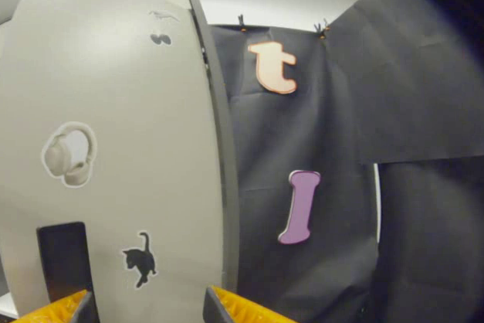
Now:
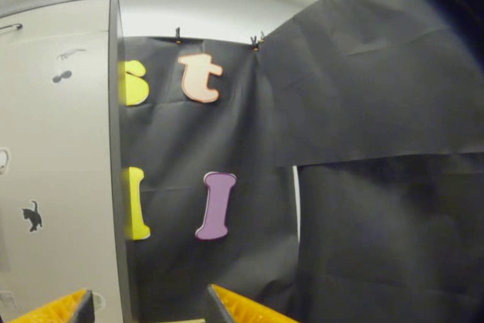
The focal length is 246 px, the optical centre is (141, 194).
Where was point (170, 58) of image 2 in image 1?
[239, 47]
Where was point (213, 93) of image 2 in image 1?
[290, 84]
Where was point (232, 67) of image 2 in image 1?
[304, 56]
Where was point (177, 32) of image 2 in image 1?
[241, 19]
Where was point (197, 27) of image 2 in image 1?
[260, 15]
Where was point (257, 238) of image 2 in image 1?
[337, 241]
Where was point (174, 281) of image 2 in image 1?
[251, 288]
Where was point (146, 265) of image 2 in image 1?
hidden
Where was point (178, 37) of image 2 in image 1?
[243, 25]
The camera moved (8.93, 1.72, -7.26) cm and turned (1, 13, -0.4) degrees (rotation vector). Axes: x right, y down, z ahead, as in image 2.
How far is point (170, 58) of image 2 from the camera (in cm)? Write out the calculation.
Match in image 1: (239, 47)
Lens distortion: too large to triangulate
Depth: about 93.2 cm
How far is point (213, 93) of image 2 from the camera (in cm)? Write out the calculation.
Match in image 1: (290, 84)
Lens distortion: too large to triangulate
Depth: about 91.4 cm
